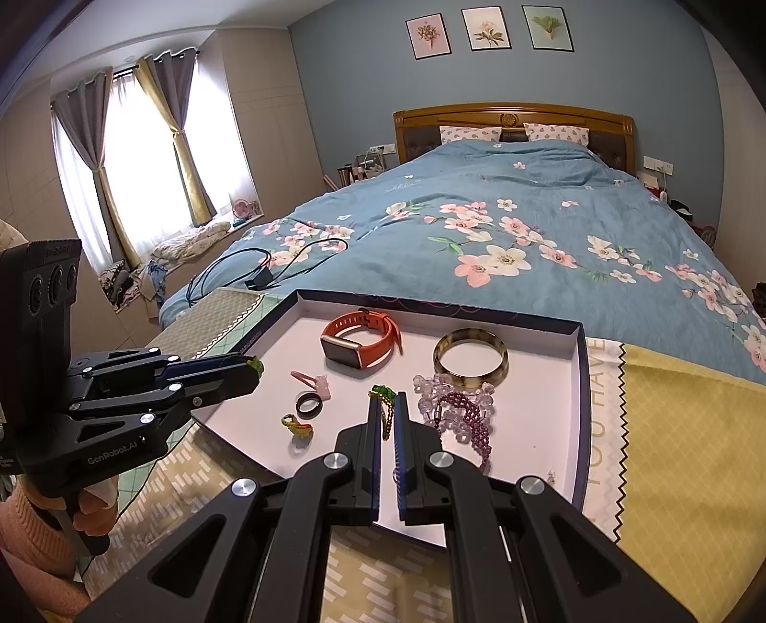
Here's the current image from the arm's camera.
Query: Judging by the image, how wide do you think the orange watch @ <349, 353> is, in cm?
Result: about 6.8 cm
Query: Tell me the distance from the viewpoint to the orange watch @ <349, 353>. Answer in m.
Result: about 0.241 m
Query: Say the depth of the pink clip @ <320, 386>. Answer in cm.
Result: about 23.0 cm
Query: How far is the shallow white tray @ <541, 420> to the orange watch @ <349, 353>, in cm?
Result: about 15.7 cm
